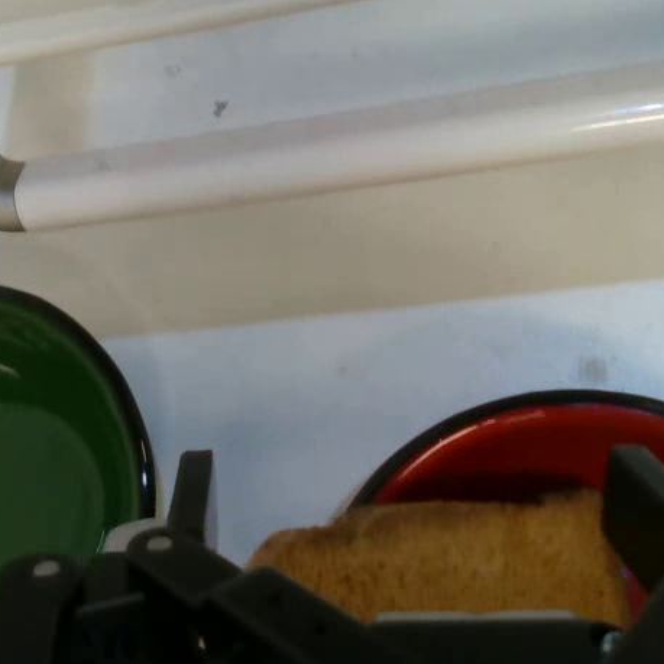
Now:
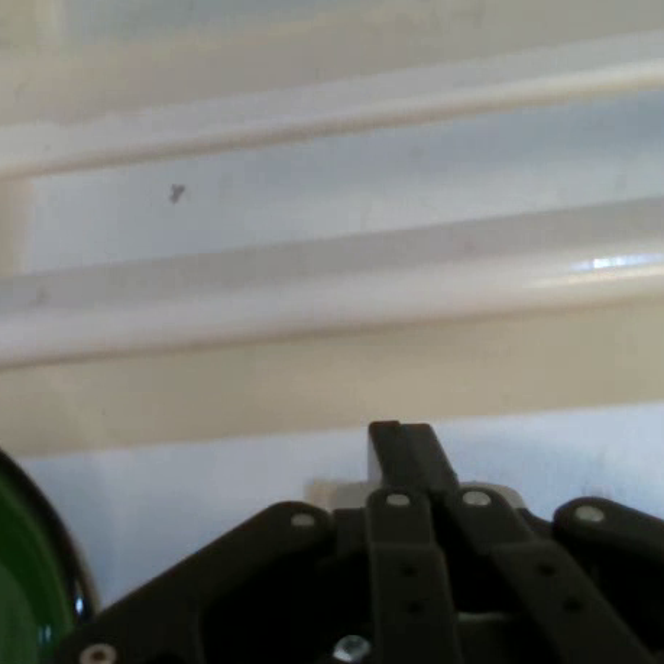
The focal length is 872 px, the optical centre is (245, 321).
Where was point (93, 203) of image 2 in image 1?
[149, 118]
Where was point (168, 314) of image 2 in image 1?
[204, 174]
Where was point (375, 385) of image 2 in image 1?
[395, 273]
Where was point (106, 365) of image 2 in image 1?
[160, 259]
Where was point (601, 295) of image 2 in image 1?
[558, 148]
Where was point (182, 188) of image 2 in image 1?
[228, 103]
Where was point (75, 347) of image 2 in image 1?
[130, 205]
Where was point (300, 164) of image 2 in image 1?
[332, 78]
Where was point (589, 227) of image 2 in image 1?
[551, 93]
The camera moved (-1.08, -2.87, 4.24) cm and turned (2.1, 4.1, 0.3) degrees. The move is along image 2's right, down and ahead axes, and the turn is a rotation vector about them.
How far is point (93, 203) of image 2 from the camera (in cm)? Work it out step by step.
Same point in image 1: (149, 118)
Lens distortion: small
Without the rotation = (149, 118) rotated by (-2.1, -4.1, -0.3) degrees = (85, 150)
Shift in y = 150 - 203 = -53 px
Pixels from centre = 150 - 321 = -171 px
Depth = (focal length * move down - pixels from centre * move ahead) / shift = (872 * (-2.87) - (-171) * 4.24) / (-53) = (-2502.64 - (-725.04)) / (-53) = -1777.6 / (-53) = 33.5 cm
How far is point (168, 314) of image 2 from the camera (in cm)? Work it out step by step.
Same point in image 1: (204, 174)
Lens distortion: small
Without the rotation = (204, 174) rotated by (-2.1, -4.1, -0.3) degrees = (141, 206)
Shift in y = 206 - 314 = -108 px
Pixels from centre = 206 - 321 = -115 px
Depth = (focal length * move down - pixels from centre * move ahead) / shift = (872 * (-2.87) - (-115) * 4.24) / (-108) = (-2502.64 - (-487.6)) / (-108) = -2015.04 / (-108) = 18.7 cm
